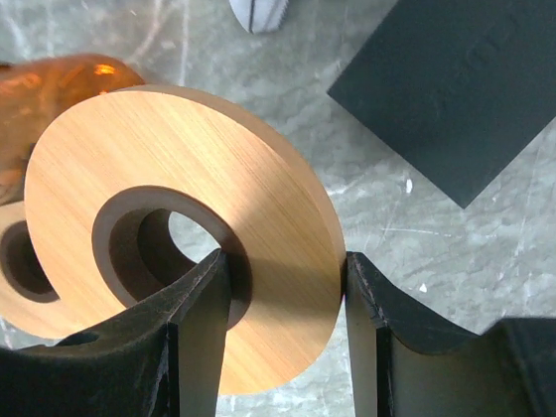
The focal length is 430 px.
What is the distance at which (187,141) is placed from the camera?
0.129 metres

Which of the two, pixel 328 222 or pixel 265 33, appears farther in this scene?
pixel 265 33

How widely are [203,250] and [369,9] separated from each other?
189mm

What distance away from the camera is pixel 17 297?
32.7cm

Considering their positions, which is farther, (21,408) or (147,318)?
(147,318)

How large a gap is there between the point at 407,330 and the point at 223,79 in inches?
9.06

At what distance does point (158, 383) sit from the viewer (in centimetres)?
7.4

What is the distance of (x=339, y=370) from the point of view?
11.91 inches

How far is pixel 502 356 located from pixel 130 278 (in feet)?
0.488

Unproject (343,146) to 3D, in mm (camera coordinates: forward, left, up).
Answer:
(264, -40, 38)

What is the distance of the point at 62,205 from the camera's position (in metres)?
0.157

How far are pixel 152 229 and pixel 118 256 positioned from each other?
0.015 meters

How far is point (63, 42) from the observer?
297 millimetres

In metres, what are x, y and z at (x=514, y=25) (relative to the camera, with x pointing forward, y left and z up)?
(0.203, -0.117, 0.091)

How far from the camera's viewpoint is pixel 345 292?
142 mm

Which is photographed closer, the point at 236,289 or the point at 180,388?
the point at 180,388

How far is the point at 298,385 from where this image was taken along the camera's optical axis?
0.314 m
